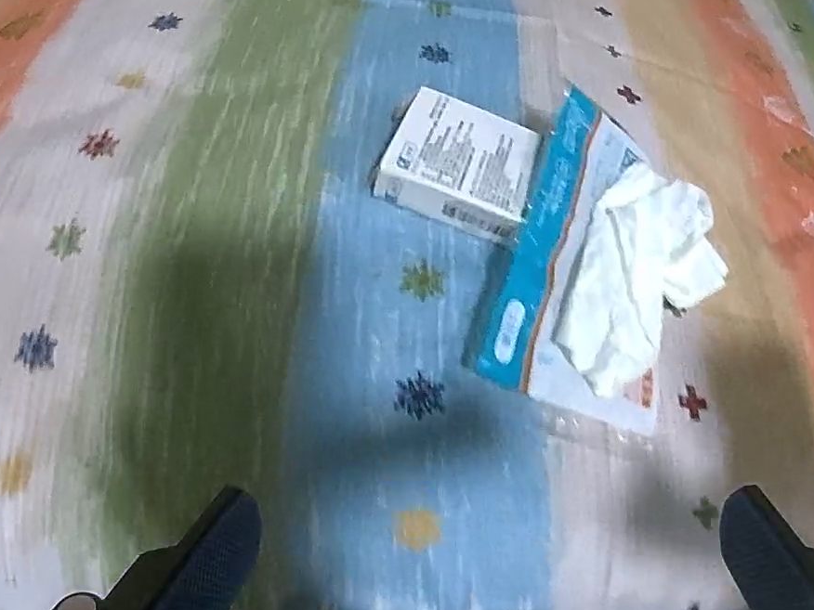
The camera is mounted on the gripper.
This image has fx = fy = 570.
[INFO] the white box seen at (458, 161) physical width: 0.077m
